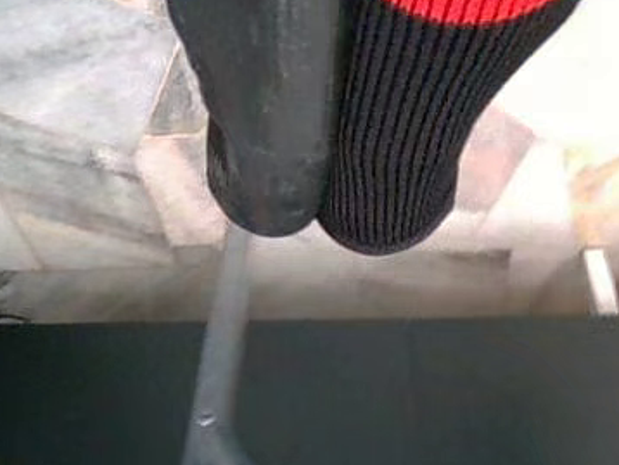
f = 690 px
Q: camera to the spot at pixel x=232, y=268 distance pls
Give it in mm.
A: Approximately 517 millimetres.
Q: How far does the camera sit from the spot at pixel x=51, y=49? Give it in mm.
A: Approximately 999 millimetres.
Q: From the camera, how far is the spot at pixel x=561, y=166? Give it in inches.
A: Approximately 44.2 inches.
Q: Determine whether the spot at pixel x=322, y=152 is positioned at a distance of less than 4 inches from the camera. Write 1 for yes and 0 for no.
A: 1
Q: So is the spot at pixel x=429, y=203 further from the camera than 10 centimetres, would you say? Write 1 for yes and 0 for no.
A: 0
